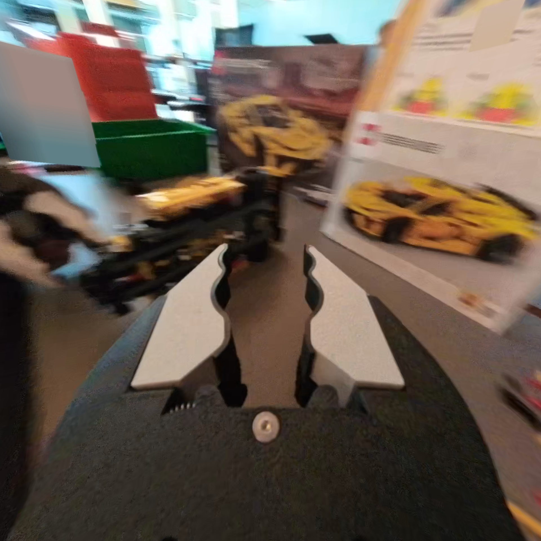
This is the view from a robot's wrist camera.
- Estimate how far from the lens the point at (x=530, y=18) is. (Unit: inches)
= 9.7
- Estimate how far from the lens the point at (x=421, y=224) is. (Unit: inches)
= 12.1
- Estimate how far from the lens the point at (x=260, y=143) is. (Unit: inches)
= 21.2
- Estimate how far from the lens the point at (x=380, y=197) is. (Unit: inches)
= 13.1
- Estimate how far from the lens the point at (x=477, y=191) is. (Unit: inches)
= 10.2
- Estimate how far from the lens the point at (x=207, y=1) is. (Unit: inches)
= 171.6
